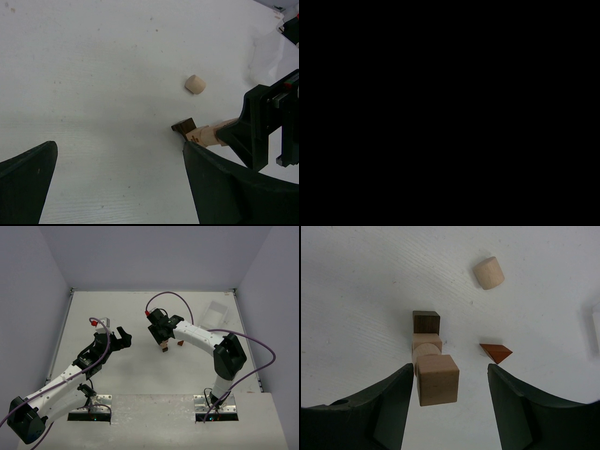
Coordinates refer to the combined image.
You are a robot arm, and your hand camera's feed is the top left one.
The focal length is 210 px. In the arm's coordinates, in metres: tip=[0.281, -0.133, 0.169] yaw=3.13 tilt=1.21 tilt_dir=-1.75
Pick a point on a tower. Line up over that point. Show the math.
Tower: pixel (208, 135)
Going straight down, the gripper lands at: (72, 174)
Gap right in the image ~ 0.187 m
Gap up in the image ~ 0.060 m
Image right, in the arm's axes = (cos(yaw), sin(yaw)) = (cos(3.13), sin(3.13)) = (-1.000, 0.012)
Image up, in the arm's axes = (-sin(yaw), cos(yaw)) = (-0.012, -1.000)
Move = gap right * image right + gap up * image up = 0.187 * (-1.000, 0.012) + 0.060 * (-0.012, -1.000) = (-0.188, -0.058) m
Goal = tip + move = (0.281, -0.133) + (-0.188, -0.058) = (0.093, -0.191) m
Length of the move = sqrt((-0.188)**2 + (-0.058)**2) = 0.197 m
Lined up before moving (within 0.02 m)? 0.197 >= 0.02, so no
